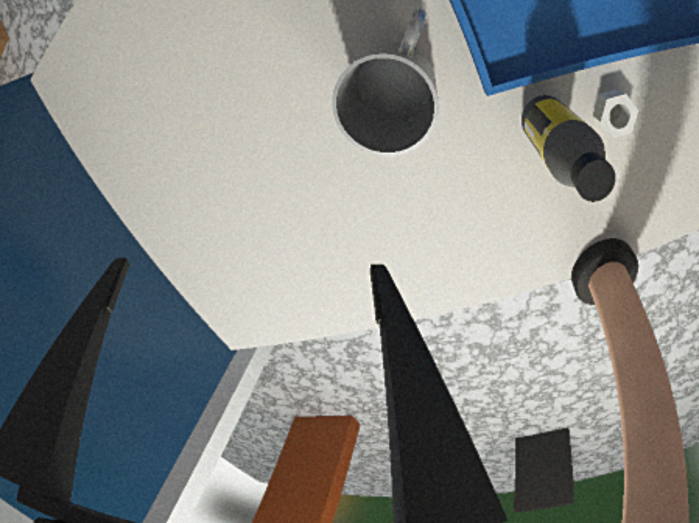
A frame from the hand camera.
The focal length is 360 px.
Question: How far should the hand move laterally to line up with the bottle? Give it in inches. Roughly is fine. Reply in plain English.
Answer: The horizontal offset in the image from the tool tip to the bottle is 8 inches to the right.

Question: Which way is the nut from the gripper, left or right? Reply in plain English.
Answer: With the gripper as reference, the nut sits to the right.

Question: How far should you strafe to line up with the mug? Give it in inches. Roughly is fine. Reply in plain English.
Answer: The left-right offset of the mug with respect to the end effector is 4 inches to the right.

Question: Check whether the end effector's approach axis comes within 1.5 inches of the point at [223, 83]. Write 1 for yes and 0 for no.
Answer: 0

Question: depth from camera for the bottle
Give it in inches. Roughly is fine. Reply in plain English.
Answer: The depth at the bottle is 8 inches.

Question: Robot, is the point at [335, 209] under 20 inches from your finger tips? Write 1 for yes and 0 for no.
Answer: 1

Question: What's the approach-axis offset to the nut from the fingertips? Give it in inches. Roughly is fine. Reply in plain English.
Answer: Ignoring sideways offset, the nut is ahead of the fingertips along the tool axis by 6 inches.

